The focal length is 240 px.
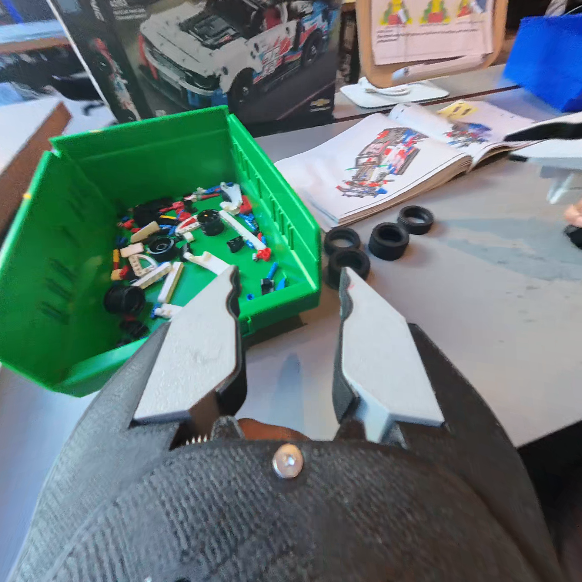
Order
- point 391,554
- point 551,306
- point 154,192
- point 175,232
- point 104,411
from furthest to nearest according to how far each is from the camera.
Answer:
point 154,192 > point 175,232 > point 551,306 > point 104,411 > point 391,554

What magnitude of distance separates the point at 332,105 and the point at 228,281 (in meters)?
0.607

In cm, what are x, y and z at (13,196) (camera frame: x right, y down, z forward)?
(-35.4, -12.0, 31.1)

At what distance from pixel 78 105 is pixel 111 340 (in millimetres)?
2131

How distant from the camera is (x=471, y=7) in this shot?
1.556ft

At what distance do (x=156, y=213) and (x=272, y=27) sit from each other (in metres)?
0.400

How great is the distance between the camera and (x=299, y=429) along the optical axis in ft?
0.620

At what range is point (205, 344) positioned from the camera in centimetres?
8.2

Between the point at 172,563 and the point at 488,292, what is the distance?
31.4 cm

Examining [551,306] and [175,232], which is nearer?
[551,306]

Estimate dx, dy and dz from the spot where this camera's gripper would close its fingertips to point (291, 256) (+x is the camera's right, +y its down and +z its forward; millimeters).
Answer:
(0, -18, 78)

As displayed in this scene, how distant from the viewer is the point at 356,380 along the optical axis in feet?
0.230

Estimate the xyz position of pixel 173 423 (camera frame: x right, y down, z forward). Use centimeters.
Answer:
(-2.9, 3.3, 6.0)

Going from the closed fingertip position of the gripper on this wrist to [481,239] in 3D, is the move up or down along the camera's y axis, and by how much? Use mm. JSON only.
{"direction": "up", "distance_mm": 48}

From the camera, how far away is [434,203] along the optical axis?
34.6 centimetres

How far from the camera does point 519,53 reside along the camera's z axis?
23.23 inches

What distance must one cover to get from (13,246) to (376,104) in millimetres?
687

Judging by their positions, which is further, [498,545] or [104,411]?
[104,411]

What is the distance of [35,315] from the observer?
0.168m

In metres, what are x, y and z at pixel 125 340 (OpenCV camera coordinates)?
(-0.159, 0.048, 0.235)

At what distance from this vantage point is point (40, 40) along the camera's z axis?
1.119 m

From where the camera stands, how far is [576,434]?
20.3 cm

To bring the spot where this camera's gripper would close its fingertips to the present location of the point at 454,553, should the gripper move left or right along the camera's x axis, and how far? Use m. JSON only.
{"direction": "right", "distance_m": 0.026}

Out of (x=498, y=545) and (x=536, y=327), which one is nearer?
(x=498, y=545)

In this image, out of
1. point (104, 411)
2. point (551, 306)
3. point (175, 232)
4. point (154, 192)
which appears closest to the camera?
point (104, 411)

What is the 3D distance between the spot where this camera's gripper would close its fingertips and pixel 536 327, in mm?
247

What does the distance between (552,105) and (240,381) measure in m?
0.831
